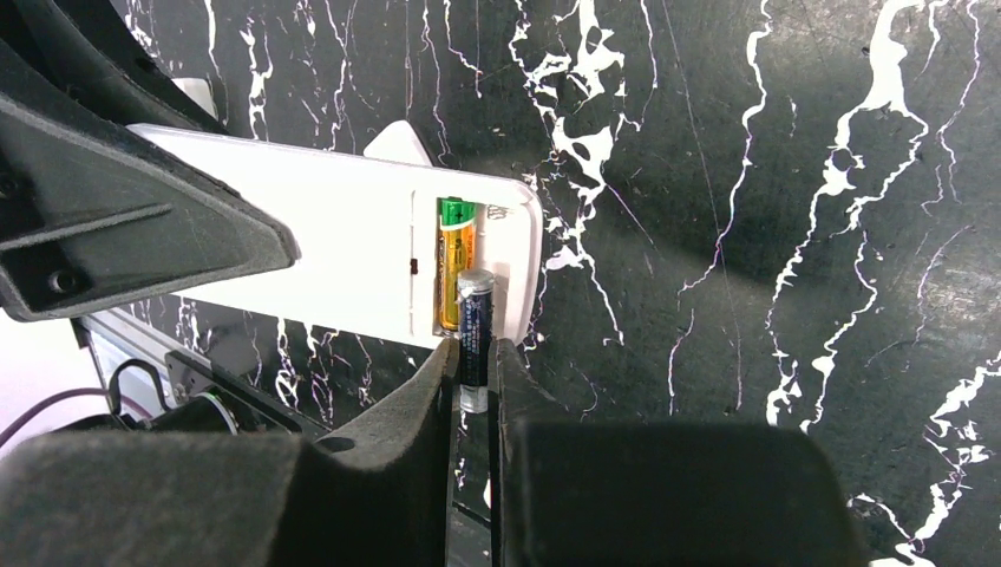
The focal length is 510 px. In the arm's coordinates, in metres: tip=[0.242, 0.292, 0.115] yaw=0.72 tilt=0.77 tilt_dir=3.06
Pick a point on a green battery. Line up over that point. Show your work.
Green battery: at (457, 212)
Going straight down, the gripper lands at: (607, 262)
Offset right in the picture ≈ -0.001 m
Offset up in the picture ≈ 0.041 m
Picture right, in the arm's axes = (cos(yaw), sin(yaw)) = (cos(0.72), sin(0.72)) = (0.752, 0.659)
Picture up, in the arm's axes = (-sin(yaw), cos(yaw)) = (-0.659, 0.752)
Move = offset right · picture right + offset up · picture up = -0.001 · (0.752, 0.659) + 0.041 · (-0.659, 0.752) = (-0.028, 0.030) m
Goal = tip + move = (0.242, 0.292) + (-0.028, 0.030) = (0.214, 0.322) m
Distance to move = √((-0.028)² + 0.030²) = 0.041 m
Lined up before moving (within 0.02 m)? 0.041 ≥ 0.02, so no
